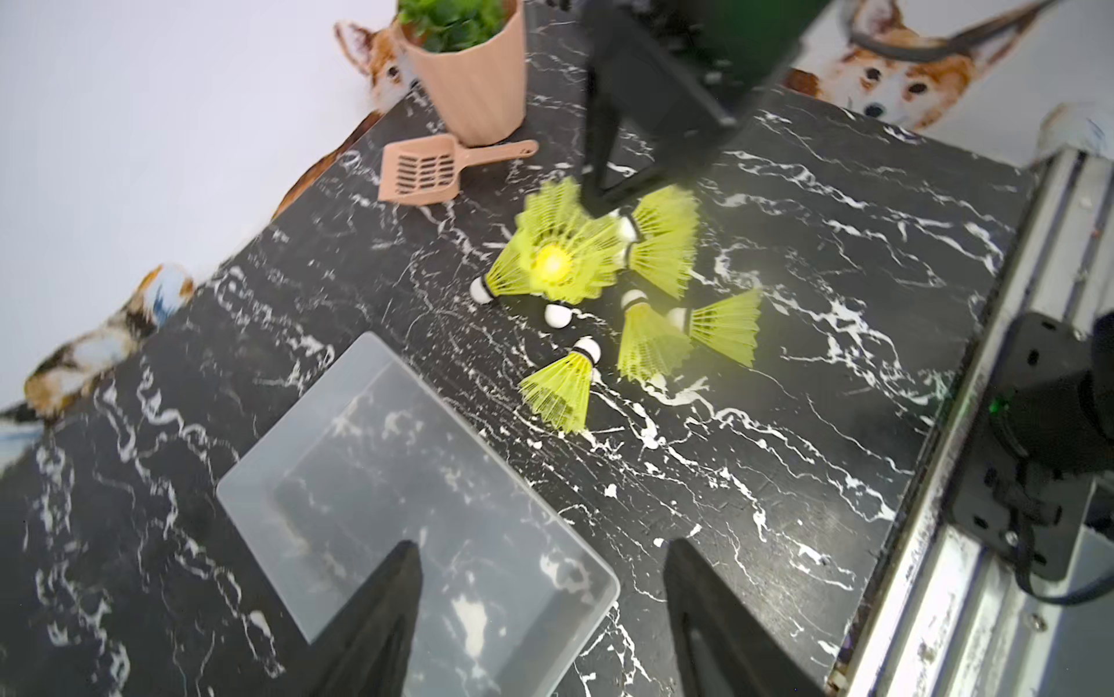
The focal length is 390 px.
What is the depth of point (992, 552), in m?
0.287
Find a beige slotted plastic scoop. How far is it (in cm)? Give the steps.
Position in the image: (423, 163)
Endpoints: (381, 177), (535, 153)
Size in the image = √((535 - 381)² + (177 - 153)²) = 156 px
Actual size ≈ 19.2 cm
Distance = focal length · actual size / size in the image = 390 · 19.2 / 156 = 48.0 cm
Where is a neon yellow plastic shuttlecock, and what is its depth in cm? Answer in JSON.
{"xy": [566, 373], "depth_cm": 33.6}
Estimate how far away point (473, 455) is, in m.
0.355
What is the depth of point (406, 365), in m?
0.398
